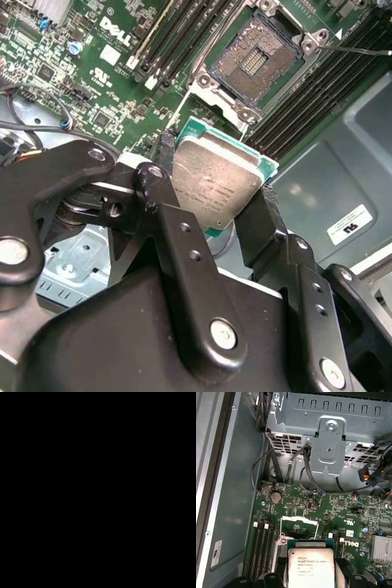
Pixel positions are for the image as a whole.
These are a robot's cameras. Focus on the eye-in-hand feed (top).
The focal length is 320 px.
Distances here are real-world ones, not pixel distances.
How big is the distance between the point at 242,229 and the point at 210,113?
0.167 m

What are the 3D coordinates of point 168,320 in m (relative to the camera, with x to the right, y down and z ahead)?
(-0.006, 0.027, 0.070)

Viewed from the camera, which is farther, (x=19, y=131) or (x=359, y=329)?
(x=19, y=131)

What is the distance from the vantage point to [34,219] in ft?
0.241

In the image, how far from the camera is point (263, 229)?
5.16 inches

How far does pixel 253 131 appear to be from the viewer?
297 millimetres

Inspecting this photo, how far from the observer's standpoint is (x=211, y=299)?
71 millimetres

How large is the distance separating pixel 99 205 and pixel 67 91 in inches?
8.17

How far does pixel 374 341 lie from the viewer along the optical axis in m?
0.097

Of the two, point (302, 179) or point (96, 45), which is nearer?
point (96, 45)

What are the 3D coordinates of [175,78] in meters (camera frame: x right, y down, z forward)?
(-0.017, -0.098, 0.269)

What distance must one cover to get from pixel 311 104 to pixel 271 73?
46 mm

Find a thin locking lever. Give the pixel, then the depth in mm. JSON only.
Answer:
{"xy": [354, 50], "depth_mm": 232}

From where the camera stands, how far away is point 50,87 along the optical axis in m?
0.273

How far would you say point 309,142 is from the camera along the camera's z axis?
302mm

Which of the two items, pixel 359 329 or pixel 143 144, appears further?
pixel 143 144

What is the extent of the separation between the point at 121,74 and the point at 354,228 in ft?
0.702

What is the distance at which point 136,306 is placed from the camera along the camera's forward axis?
0.068m
